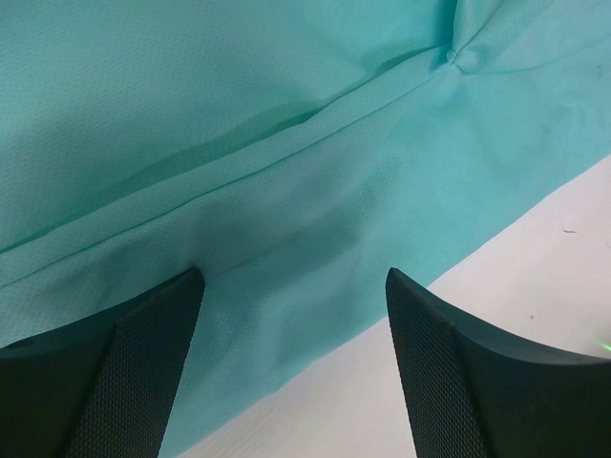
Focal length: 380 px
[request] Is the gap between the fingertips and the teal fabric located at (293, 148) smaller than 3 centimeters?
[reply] no
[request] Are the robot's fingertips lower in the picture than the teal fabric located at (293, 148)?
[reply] yes
